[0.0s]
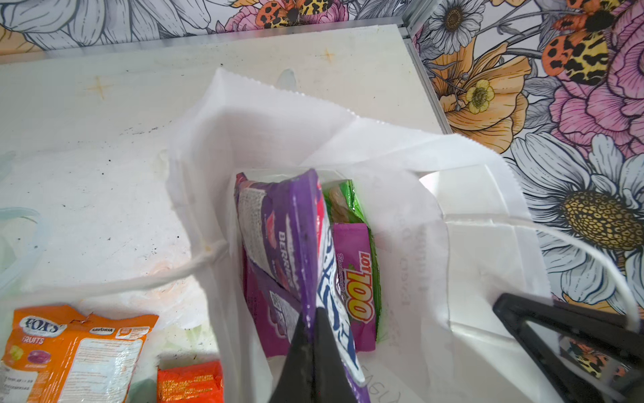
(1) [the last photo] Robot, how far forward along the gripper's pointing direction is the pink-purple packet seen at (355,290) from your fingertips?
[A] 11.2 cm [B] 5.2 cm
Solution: [A]
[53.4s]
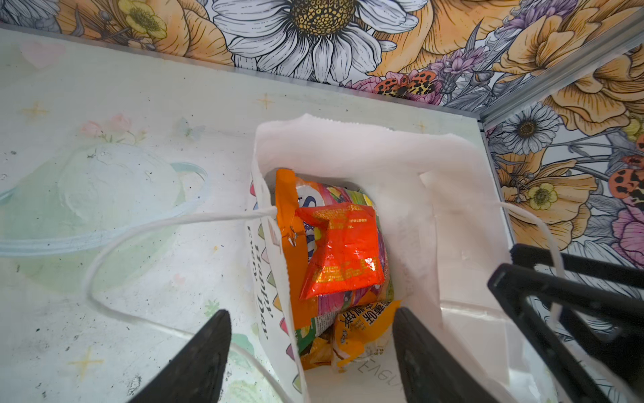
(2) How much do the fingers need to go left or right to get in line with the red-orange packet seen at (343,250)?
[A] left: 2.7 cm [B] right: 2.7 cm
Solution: [B]
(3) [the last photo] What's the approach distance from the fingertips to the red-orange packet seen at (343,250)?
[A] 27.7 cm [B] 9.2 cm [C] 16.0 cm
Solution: [B]
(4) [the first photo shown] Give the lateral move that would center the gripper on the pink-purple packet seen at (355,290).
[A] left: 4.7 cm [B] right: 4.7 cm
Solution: [B]
